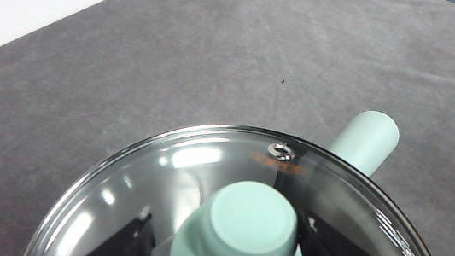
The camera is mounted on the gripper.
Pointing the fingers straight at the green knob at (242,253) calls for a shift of 0.4 centimeters right and 0.1 centimeters down.
